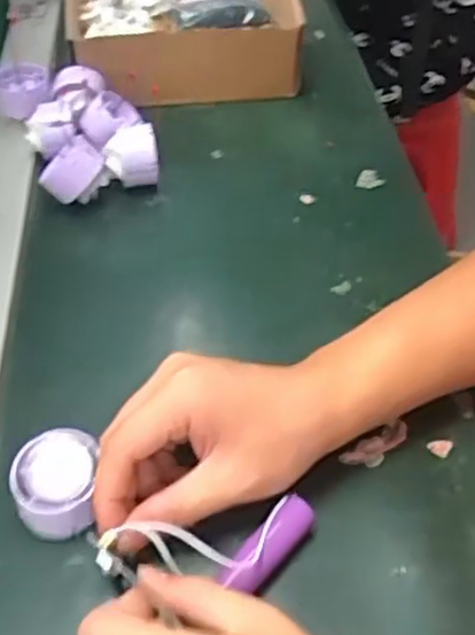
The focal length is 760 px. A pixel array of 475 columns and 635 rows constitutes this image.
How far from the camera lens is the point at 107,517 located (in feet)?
1.22

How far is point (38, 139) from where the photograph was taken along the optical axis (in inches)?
22.96

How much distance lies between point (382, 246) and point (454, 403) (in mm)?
134

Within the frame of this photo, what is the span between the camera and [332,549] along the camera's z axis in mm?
395

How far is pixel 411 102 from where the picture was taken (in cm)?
113.6

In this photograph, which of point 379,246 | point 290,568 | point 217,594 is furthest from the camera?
point 379,246

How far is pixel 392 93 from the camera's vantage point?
1.11 meters

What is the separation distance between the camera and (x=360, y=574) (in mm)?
388

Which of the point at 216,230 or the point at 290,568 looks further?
the point at 216,230

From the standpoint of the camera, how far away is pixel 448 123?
1.18 metres

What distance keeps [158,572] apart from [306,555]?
0.08 m

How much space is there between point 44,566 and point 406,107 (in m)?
0.95

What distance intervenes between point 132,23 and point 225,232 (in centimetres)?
27.6

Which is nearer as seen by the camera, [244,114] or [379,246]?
[379,246]

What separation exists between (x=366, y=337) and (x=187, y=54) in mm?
323

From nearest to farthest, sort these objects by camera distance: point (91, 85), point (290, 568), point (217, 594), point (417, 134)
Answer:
1. point (217, 594)
2. point (290, 568)
3. point (91, 85)
4. point (417, 134)

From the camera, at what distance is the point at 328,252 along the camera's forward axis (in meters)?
0.54

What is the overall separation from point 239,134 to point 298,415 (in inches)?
12.70

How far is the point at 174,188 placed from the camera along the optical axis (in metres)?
0.58

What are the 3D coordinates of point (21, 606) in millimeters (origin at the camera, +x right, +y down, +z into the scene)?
(-104, 137, 371)

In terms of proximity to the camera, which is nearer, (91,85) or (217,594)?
(217,594)

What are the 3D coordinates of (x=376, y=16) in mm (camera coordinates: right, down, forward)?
(203, -438, 1075)

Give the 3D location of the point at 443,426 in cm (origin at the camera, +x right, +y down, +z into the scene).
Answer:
(11.7, 6.1, 44.9)
